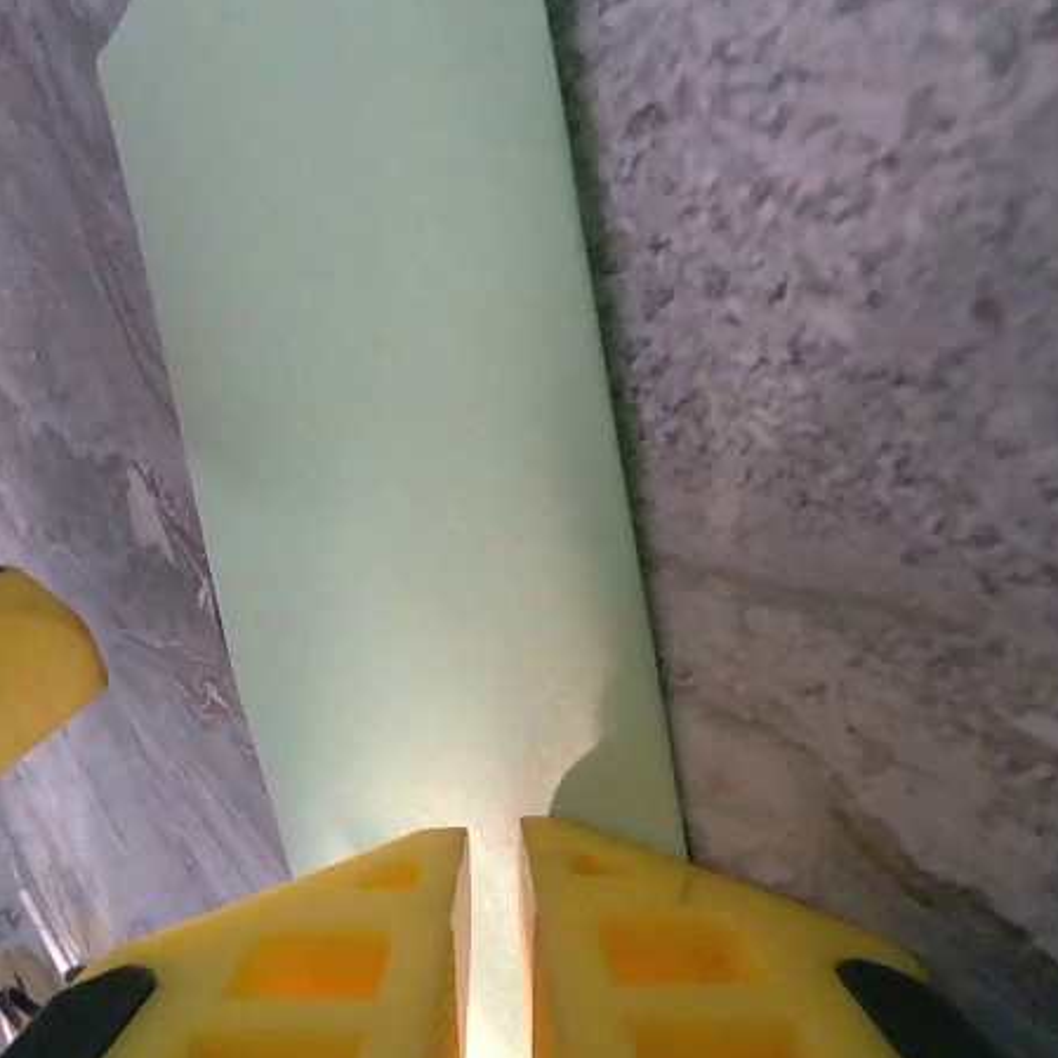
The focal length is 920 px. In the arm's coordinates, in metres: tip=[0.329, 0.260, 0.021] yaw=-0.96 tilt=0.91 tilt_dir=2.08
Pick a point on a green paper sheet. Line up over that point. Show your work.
Green paper sheet: pixel (340, 121)
Going straight down, the gripper lands at: (541, 841)
Error right in the picture ≈ -0.027 m
Error up in the picture ≈ 0.071 m
Picture right, in the arm's axes = (cos(yaw), sin(yaw)) = (cos(-0.96), sin(-0.96)) = (0.574, -0.819)
Picture up, in the arm's axes = (-sin(yaw), cos(yaw)) = (0.819, 0.574)
Move = error right × picture right + error up × picture up = -0.027 × (0.574, -0.819) + 0.071 × (0.819, 0.574) = (0.043, 0.063) m
Target = tip + move = (0.329, 0.260) + (0.043, 0.063) = (0.372, 0.323) m
Length of the move = √(0.043² + 0.063²) = 0.076 m
Lined up already (within 0.02 m)? 0.076 ≥ 0.02, so no
